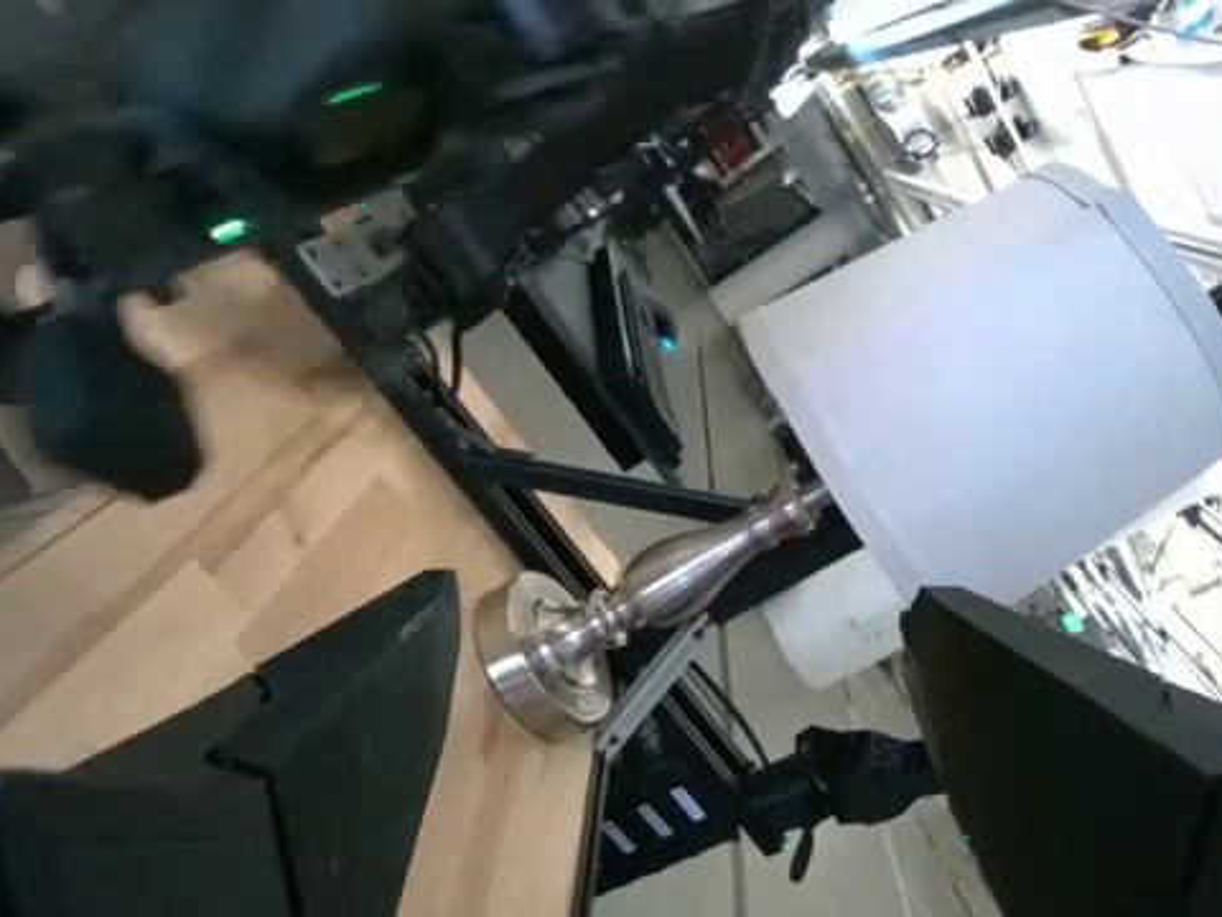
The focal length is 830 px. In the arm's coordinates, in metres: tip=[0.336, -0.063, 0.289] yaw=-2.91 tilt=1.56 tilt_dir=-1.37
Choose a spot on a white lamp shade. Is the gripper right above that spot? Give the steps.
White lamp shade: pixel (989, 383)
Where the gripper would land: left of the picture
Offset right in the picture ≈ 0.153 m
Offset up in the picture ≈ 0.321 m
Picture right, in the arm's axes = (cos(yaw), sin(yaw)) = (cos(-2.91), sin(-2.91)) = (-0.973, -0.230)
Picture up, in the arm's axes = (-sin(yaw), cos(yaw)) = (0.230, -0.973)
Move = offset right × picture right + offset up × picture up = 0.153 × (-0.973, -0.230) + 0.321 × (0.230, -0.973) = (-0.075, -0.348) m
Goal = tip + move = (0.336, -0.063) + (-0.075, -0.348) = (0.261, -0.411) m
Length of the move = √((-0.075)² + (-0.348)²) = 0.356 m
Lined up (within 0.02 m)? 0.356 ≥ 0.02, so no
